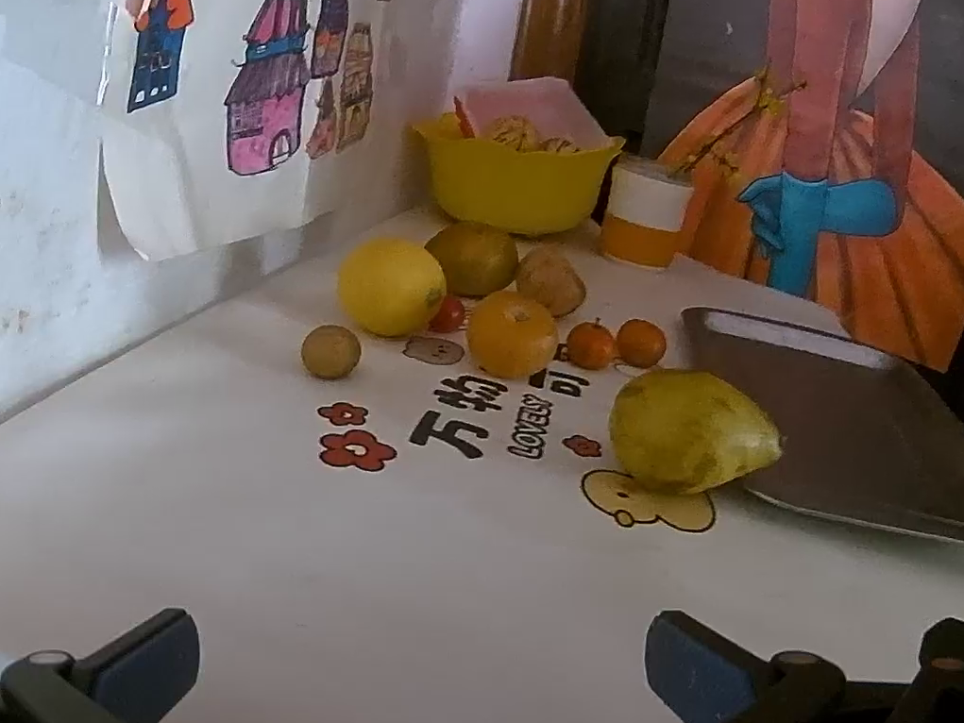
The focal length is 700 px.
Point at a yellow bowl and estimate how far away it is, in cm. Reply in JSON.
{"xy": [482, 181], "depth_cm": 62.4}
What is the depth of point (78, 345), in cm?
29.7
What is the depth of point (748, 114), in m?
0.851
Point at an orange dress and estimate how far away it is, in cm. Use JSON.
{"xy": [901, 292], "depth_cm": 88.7}
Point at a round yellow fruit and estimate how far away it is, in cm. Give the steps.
Position in the image: (393, 283)
Edge pixels: (347, 257), (433, 314)
Apparent size = √((433 - 347)² + (314 - 257)²) = 103 px
True size ≈ 5.8 cm
Depth = focal length · true size / apparent size = 700 · 5.8 / 103 = 39.4 cm
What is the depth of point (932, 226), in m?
0.824
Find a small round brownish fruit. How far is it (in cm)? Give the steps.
Position in the image: (329, 351)
Edge pixels: (301, 352), (361, 352)
Apparent size = 361 - 301 = 60 px
True size ≈ 2.8 cm
Depth = focal length · true size / apparent size = 700 · 2.8 / 60 = 32.7 cm
